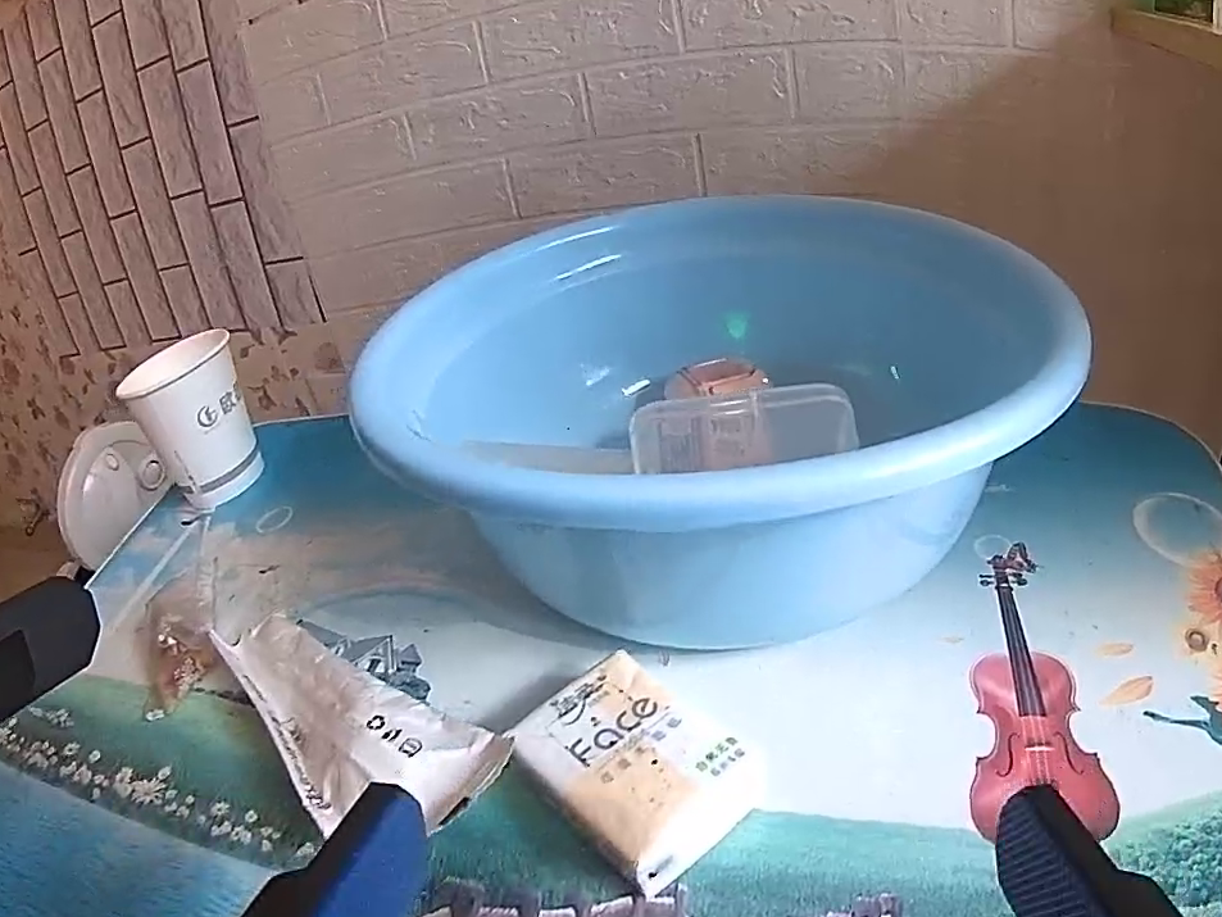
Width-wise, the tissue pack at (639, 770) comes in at 4.3 cm.
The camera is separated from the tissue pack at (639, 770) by 20.1 cm.
